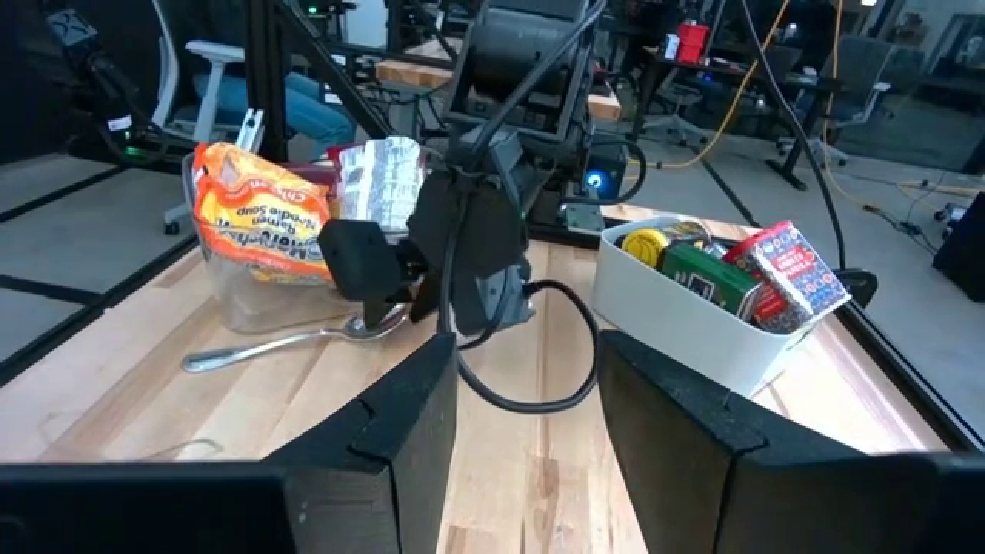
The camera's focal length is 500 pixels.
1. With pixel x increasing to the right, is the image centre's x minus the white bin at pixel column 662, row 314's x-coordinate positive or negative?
Negative.
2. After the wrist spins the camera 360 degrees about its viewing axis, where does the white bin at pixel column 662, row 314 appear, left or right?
Right.
